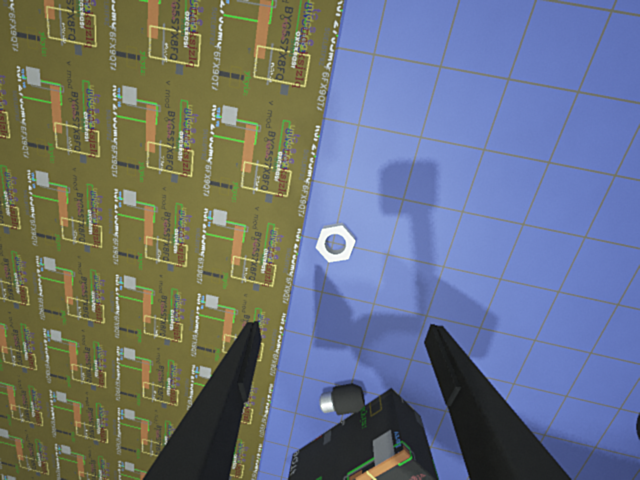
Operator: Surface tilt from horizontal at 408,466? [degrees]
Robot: 0
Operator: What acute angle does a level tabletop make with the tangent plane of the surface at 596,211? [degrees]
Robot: 0
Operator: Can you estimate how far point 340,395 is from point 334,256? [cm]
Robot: 12.5
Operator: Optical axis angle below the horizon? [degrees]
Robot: 74
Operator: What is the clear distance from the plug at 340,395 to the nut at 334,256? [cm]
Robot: 11.7
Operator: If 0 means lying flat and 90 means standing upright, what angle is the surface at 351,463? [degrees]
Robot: 90
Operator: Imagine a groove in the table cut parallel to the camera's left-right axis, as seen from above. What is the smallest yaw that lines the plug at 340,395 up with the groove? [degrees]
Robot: 18
